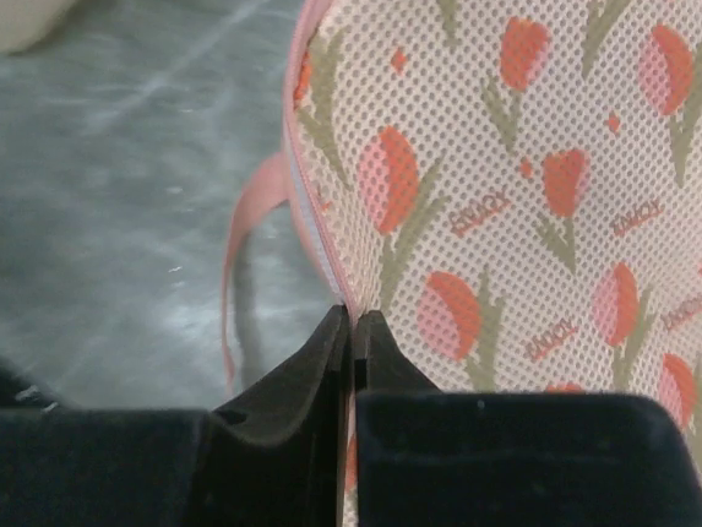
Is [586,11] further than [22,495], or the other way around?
[586,11]

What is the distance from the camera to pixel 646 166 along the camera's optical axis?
19.5 centimetres

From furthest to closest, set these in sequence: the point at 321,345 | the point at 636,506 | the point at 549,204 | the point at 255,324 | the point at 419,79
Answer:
the point at 255,324, the point at 549,204, the point at 419,79, the point at 321,345, the point at 636,506

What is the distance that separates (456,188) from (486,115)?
0.026 metres

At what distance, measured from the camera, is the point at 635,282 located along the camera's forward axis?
203mm

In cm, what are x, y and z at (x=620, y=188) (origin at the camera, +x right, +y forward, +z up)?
(10.2, 19.4, 2.8)

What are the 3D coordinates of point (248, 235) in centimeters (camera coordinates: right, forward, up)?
(-4.8, 25.1, 1.3)

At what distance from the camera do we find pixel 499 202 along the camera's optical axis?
0.178m

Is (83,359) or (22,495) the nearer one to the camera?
(22,495)

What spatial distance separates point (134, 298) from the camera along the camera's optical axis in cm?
25.6

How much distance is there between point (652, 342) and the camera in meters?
0.208

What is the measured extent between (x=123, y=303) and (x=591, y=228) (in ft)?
0.686

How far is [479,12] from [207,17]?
13.3 cm

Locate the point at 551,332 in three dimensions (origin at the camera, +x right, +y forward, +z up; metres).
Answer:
(0.073, 0.191, -0.025)

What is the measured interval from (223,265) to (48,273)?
82 millimetres

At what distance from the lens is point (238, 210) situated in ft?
0.820

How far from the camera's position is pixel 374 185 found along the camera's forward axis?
6.39 inches

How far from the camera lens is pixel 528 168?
0.181 m

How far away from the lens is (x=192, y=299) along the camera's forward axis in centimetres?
25.6

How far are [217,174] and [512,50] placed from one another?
14.1 centimetres

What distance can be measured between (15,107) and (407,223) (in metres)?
0.195

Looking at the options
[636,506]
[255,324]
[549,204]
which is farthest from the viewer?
[255,324]

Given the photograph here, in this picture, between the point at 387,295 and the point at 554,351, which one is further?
the point at 554,351
